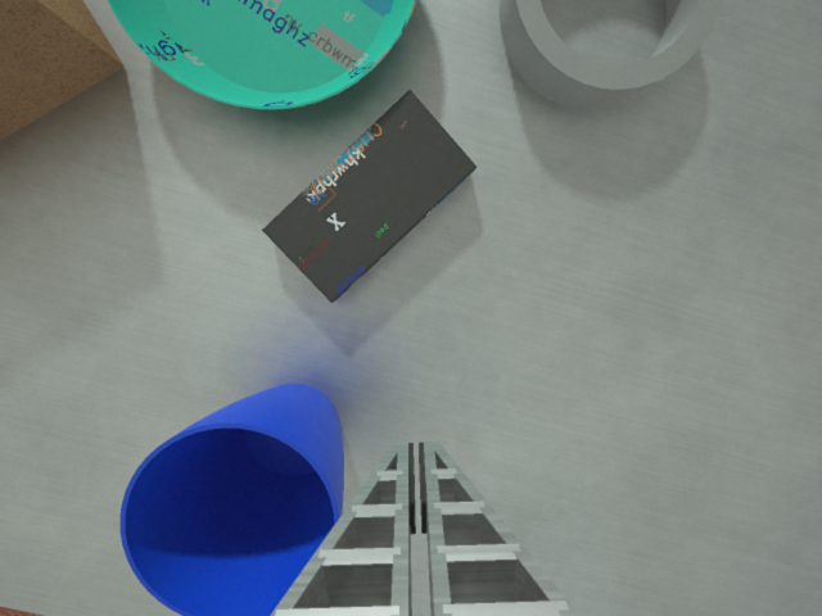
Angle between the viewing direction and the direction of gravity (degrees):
6
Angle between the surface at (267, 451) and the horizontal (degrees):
0
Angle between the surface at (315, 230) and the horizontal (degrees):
0
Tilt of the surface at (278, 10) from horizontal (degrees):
0
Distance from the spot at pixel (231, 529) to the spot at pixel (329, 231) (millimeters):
139
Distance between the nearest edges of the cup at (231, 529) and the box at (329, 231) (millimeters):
45
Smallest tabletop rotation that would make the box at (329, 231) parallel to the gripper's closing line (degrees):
41
